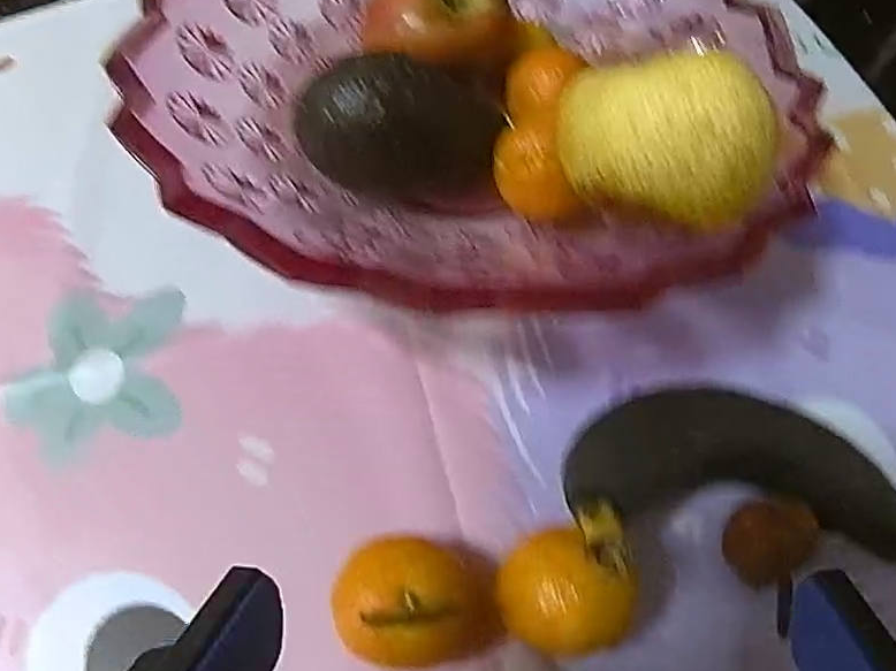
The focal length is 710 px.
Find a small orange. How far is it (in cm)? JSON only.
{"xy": [567, 602], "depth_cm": 18.1}
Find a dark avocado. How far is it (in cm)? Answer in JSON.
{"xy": [388, 124], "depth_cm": 22.7}
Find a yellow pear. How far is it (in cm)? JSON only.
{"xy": [669, 135], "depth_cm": 18.5}
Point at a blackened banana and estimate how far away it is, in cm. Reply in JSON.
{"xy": [657, 445], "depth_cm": 21.1}
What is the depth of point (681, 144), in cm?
18.6
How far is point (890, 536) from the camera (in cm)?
22.3
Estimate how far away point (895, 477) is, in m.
0.26
